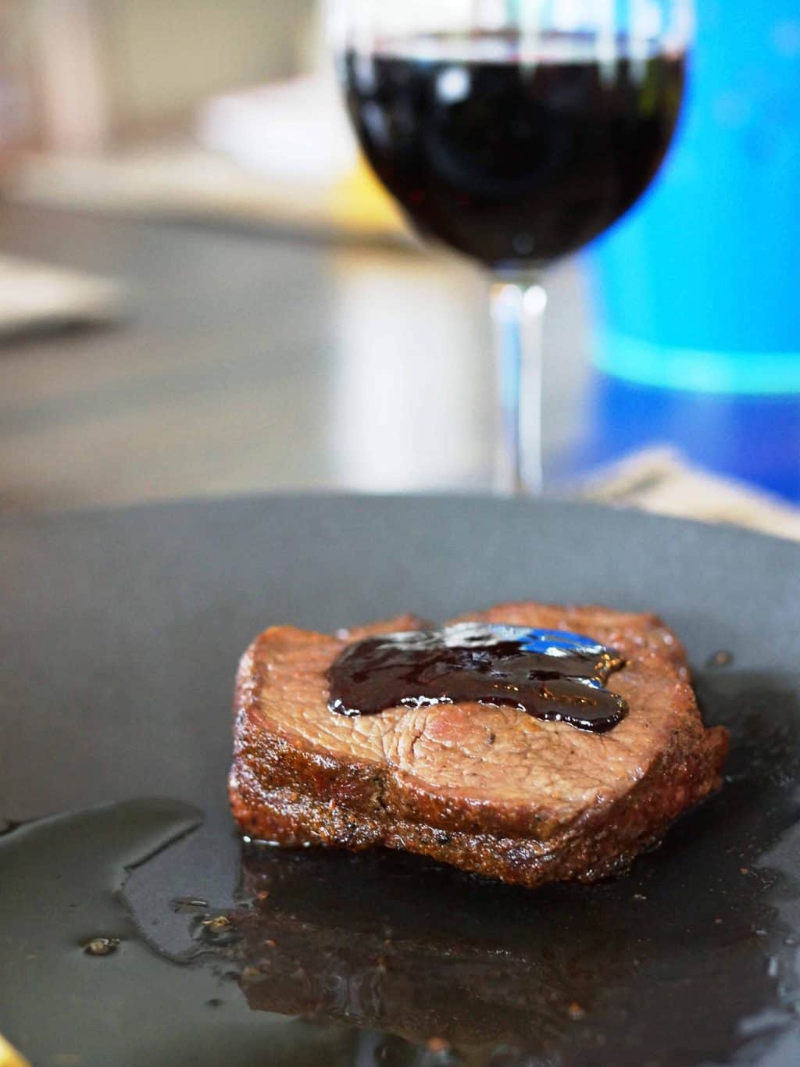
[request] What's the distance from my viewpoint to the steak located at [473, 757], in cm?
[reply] approx. 36.6 cm
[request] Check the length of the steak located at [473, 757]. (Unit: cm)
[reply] approx. 8.6 cm
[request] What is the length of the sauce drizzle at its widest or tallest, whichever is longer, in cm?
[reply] approx. 5.2 cm
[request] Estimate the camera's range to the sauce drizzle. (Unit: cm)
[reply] approx. 37.4 cm
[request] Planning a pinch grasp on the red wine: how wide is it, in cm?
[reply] approx. 7.3 cm
